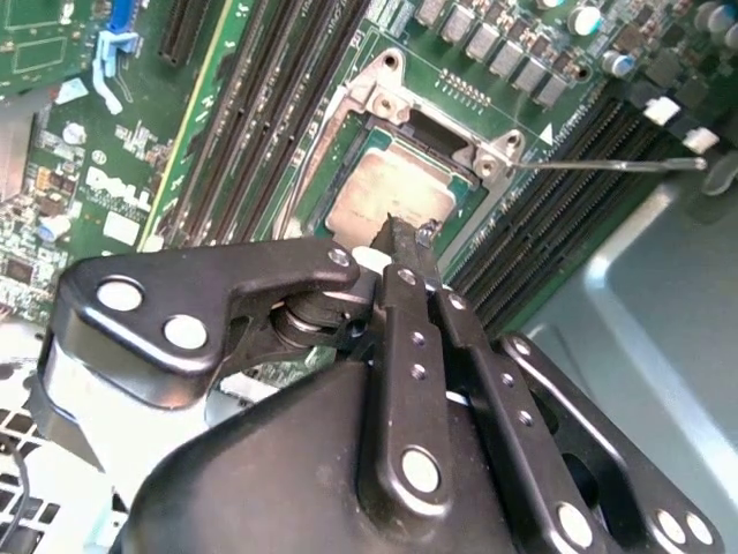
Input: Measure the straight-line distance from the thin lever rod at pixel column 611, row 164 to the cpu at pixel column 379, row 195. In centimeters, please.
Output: ~8.2cm
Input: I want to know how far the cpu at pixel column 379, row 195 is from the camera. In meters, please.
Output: Depth: 0.180m.
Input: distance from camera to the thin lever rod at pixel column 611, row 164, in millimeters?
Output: 133mm or so.
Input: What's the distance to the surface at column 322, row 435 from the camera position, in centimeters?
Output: Approximately 6.7cm.
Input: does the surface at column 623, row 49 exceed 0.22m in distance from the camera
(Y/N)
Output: N
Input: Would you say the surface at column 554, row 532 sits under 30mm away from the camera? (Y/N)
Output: N
